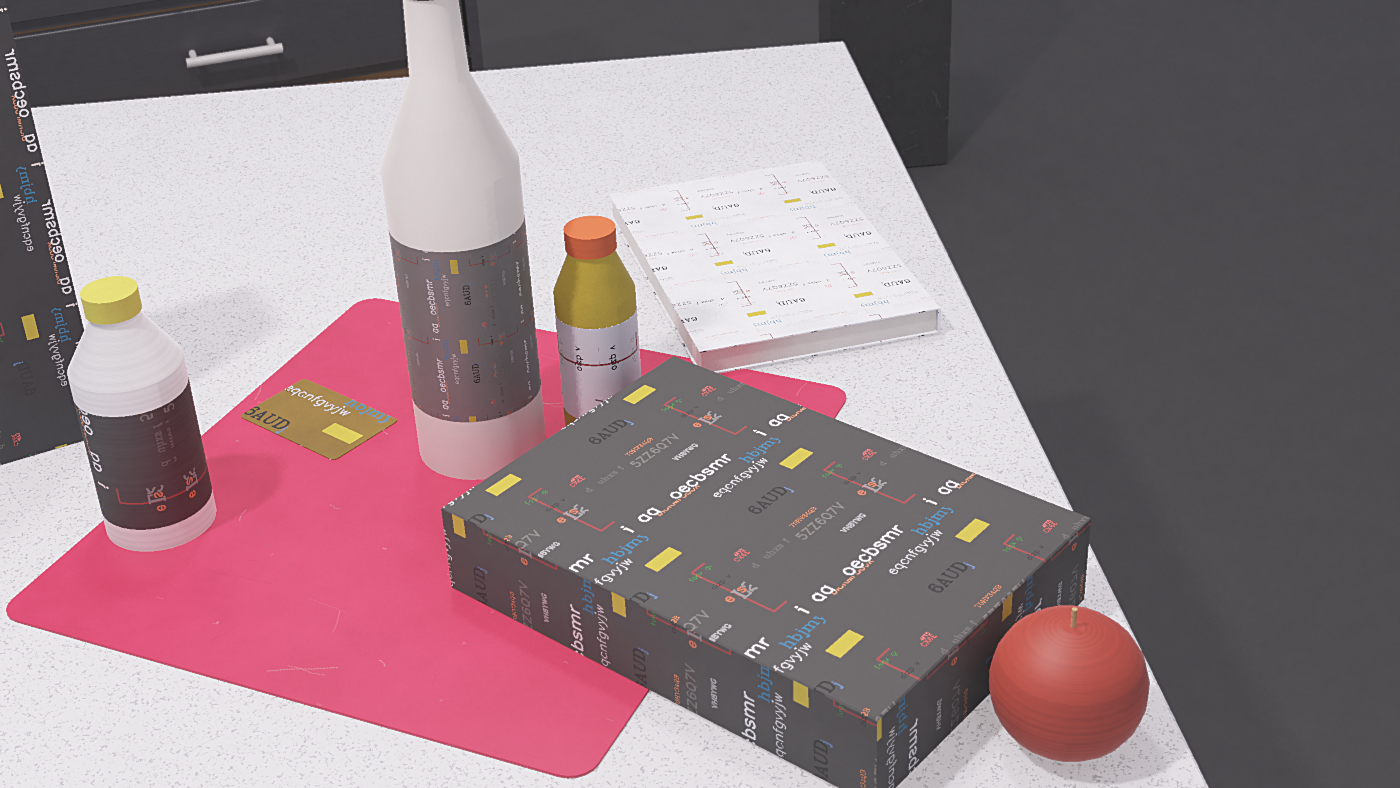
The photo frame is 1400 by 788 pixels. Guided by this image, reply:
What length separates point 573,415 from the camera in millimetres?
1152

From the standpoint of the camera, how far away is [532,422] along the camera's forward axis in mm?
1128

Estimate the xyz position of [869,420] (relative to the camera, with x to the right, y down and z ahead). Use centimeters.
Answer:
(10.2, 1.6, 116.7)

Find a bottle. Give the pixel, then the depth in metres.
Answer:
(139, 423), 1.035 metres

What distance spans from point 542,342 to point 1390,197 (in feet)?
6.379

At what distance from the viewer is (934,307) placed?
4.064ft

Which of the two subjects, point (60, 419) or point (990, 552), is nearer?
point (990, 552)

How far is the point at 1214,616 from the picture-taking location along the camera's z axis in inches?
79.96

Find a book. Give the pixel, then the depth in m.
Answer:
[770,267], 1.293 m

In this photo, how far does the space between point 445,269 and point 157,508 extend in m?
0.208

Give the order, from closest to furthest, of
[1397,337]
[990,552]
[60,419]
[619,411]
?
1. [990,552]
2. [619,411]
3. [60,419]
4. [1397,337]

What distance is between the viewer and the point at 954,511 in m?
0.989

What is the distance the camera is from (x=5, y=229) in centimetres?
109.7

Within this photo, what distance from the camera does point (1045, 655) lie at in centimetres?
87.9

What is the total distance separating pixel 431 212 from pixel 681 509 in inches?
8.25

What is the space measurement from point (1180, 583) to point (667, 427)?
1161 millimetres

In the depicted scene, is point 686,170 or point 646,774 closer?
point 646,774

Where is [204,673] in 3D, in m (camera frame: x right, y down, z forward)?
(-0.253, 0.143, 0.987)

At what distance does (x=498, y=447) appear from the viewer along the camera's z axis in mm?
1117
